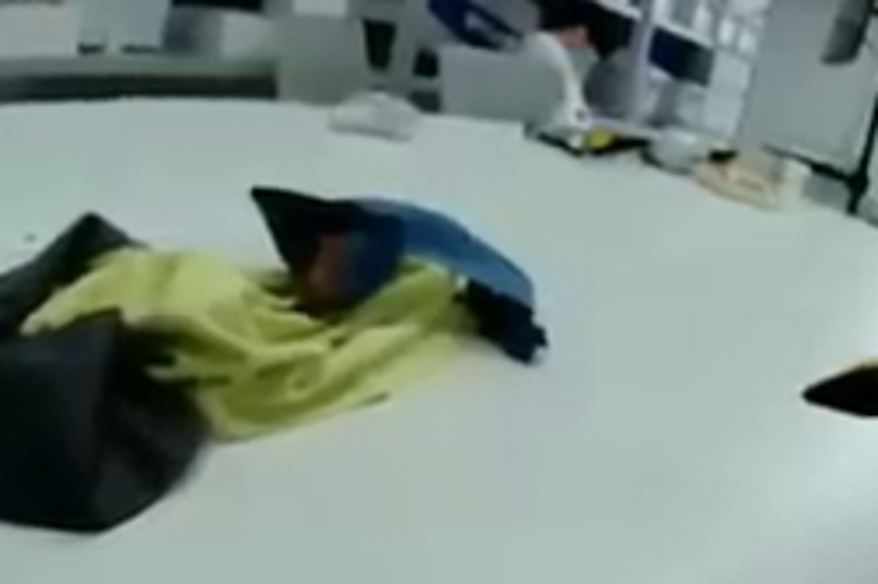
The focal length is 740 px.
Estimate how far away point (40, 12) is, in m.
1.78
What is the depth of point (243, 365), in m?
0.31
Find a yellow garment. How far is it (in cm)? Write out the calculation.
Pixel: (267, 368)
Endpoints: (239, 436), (247, 271)
Span in pixels = sqrt((247 - 239)**2 + (436 - 271)**2) = 165 px
Real span ~ 7.6 cm
Depth = focal length * real span / span in pixels = 740 * 7.6 / 165 = 34.1 cm
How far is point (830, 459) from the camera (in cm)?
39.5
